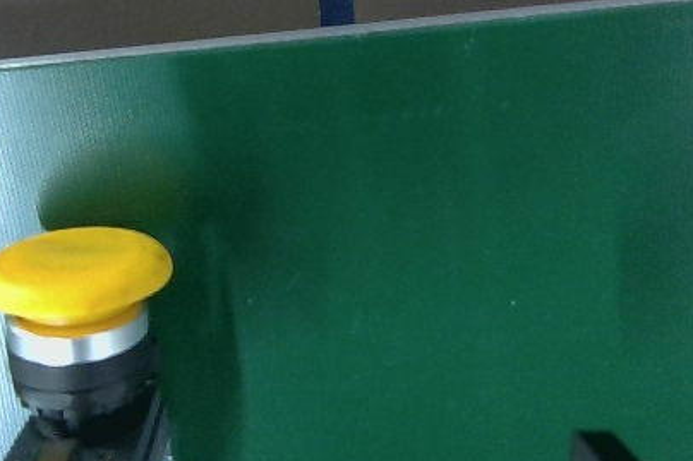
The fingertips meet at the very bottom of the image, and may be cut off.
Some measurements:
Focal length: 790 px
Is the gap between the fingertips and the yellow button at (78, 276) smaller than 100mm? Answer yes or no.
yes
